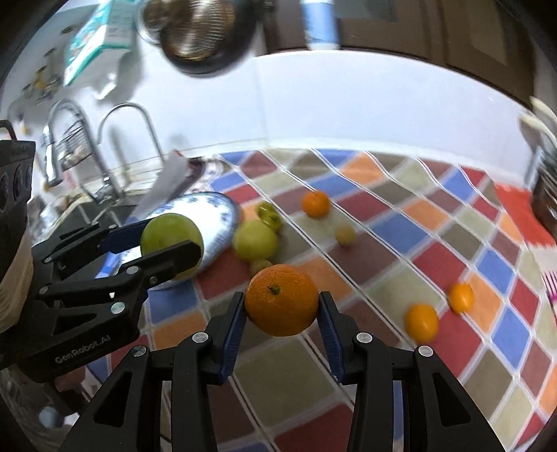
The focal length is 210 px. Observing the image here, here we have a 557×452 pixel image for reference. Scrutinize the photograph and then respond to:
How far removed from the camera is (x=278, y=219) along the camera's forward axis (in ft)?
0.951

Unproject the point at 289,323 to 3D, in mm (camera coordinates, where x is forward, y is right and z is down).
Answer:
(106, 4, 44)

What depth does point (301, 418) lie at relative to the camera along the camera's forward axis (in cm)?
13.1

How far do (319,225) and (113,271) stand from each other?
1.193 feet

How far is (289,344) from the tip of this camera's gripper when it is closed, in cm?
8.4

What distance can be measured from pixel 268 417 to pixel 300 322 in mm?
111

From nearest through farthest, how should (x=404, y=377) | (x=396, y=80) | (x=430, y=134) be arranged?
(x=404, y=377) → (x=396, y=80) → (x=430, y=134)

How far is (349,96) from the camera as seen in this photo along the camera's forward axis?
32.9 cm

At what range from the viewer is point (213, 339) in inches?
3.15

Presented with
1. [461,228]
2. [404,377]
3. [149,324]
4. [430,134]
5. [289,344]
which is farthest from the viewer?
[430,134]

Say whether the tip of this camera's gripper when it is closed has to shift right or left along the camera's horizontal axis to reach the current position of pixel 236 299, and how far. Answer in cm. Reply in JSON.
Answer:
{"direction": "left", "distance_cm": 2.5}

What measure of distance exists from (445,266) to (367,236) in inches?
4.59

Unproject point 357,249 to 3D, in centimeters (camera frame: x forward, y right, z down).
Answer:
(25.9, 9.5, 1.3)

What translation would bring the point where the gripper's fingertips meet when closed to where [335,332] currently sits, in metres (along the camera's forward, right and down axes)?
(-0.047, 0.021, 0.002)

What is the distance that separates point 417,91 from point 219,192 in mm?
438

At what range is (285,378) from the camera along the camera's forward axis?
0.526 feet

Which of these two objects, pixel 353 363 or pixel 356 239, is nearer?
pixel 353 363

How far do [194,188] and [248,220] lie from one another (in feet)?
0.648

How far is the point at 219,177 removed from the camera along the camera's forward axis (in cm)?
45.5

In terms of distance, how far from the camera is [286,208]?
13.29 inches

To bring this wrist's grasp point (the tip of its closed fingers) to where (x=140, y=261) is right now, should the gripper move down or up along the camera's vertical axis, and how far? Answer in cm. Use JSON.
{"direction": "up", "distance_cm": 2.4}

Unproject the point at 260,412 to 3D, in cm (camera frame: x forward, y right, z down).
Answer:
(13.8, -1.8, 14.7)

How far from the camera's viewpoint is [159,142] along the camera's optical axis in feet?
1.571

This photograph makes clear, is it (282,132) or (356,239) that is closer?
(356,239)

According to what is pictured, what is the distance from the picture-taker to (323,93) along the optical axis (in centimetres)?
33.7

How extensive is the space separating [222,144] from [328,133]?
0.245 meters

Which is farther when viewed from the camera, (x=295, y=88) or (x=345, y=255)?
(x=295, y=88)
